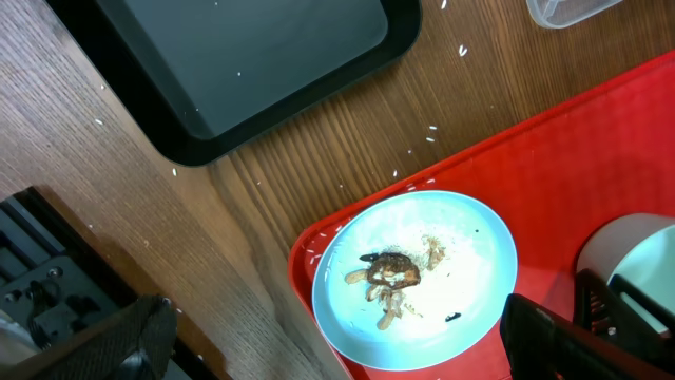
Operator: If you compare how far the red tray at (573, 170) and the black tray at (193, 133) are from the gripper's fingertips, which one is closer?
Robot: black tray
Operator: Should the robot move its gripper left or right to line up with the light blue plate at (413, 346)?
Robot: right
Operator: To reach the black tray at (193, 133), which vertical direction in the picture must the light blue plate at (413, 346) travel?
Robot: up
